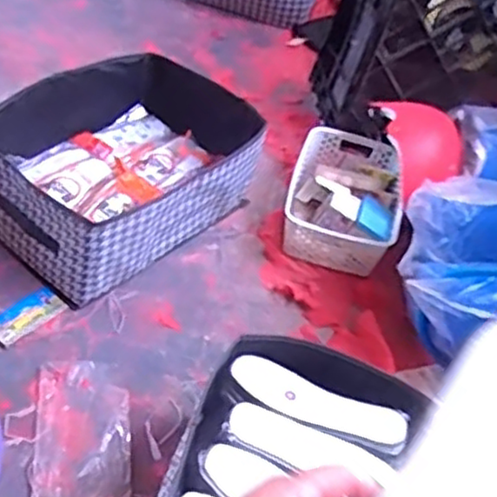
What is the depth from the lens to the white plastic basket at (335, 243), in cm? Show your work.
Edge pixels: (364, 137), (326, 268)
True size across the line of sight ≈ 25.2 cm
Size in the image = sqrt((364 - 326)^2 + (268 - 137)^2) = 136 px
Focal length ≈ 690 px
Distance from the camera = focal length * true size / size in the image = 690 * 25.2 / 136 = 127.9 cm
